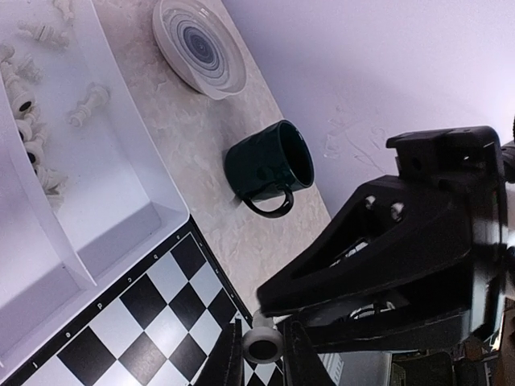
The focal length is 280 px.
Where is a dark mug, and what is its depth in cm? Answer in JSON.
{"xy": [269, 165], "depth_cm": 32.1}
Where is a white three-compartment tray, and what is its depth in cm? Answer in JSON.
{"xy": [124, 204], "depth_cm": 21.8}
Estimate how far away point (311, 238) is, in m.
0.521
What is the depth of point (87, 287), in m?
0.157
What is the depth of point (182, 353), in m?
0.201
